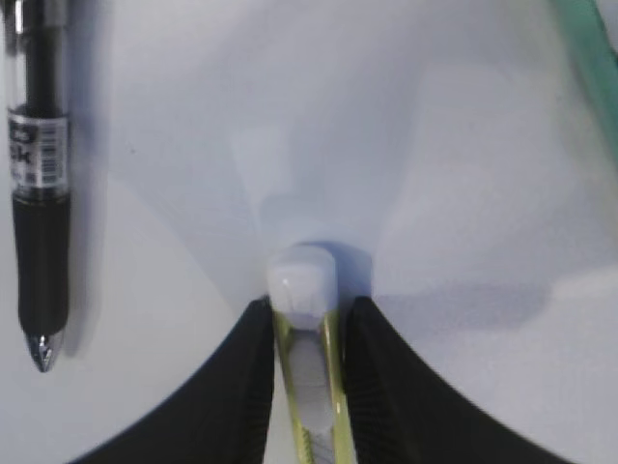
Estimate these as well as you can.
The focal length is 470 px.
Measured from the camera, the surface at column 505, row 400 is 0.124 metres away.
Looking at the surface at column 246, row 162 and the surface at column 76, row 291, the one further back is the surface at column 76, row 291.
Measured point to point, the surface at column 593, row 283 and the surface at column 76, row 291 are 0.127 metres apart.
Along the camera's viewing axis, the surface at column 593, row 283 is 0.107 metres out.
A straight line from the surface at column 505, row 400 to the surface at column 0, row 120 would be 0.140 metres long.
